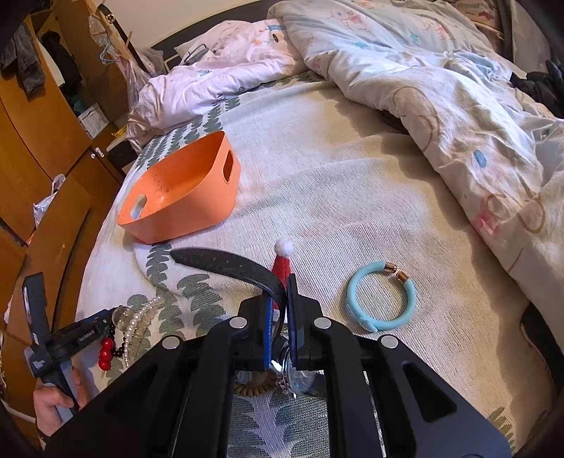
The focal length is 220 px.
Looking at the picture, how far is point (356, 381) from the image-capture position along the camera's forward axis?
0.158 feet

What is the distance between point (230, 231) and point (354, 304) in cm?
16.7

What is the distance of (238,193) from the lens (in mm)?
296

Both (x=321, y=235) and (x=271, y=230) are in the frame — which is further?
(x=271, y=230)

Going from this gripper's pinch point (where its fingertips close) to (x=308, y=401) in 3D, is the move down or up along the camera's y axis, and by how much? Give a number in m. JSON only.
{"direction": "down", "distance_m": 0.093}

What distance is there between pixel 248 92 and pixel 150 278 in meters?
0.57

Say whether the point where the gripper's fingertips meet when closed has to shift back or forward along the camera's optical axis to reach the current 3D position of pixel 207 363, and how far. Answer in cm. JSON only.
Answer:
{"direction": "back", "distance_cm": 7.4}

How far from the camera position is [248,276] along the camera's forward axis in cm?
9.4

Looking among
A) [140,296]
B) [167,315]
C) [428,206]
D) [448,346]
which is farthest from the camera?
[140,296]

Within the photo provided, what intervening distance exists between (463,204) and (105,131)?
75.26 inches

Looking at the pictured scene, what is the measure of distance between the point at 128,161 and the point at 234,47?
3.511 feet

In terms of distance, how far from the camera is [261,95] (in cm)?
53.8

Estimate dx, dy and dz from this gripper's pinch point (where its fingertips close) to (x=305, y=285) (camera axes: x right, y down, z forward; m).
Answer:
(0.023, 0.016, 0.060)

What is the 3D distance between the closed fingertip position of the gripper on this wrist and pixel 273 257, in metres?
0.08

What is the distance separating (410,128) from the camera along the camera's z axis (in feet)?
0.76

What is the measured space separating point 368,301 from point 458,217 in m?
0.14

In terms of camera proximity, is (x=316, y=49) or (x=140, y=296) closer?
(x=140, y=296)

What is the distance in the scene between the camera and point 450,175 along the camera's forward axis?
0.18 metres

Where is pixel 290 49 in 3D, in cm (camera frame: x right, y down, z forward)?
(4.2, -62.0, 58.3)

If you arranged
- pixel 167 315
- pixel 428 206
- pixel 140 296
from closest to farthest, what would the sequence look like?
pixel 428 206, pixel 167 315, pixel 140 296

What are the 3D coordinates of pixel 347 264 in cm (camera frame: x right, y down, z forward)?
(6.3, 3.5, 19.3)

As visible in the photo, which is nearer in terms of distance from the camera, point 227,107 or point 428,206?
point 428,206

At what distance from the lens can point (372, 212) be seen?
209 millimetres

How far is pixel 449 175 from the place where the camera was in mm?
183

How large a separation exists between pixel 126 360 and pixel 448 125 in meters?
0.49

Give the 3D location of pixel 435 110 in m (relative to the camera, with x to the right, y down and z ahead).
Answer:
(0.194, -0.144, 0.189)

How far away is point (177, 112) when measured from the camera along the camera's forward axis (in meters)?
0.56
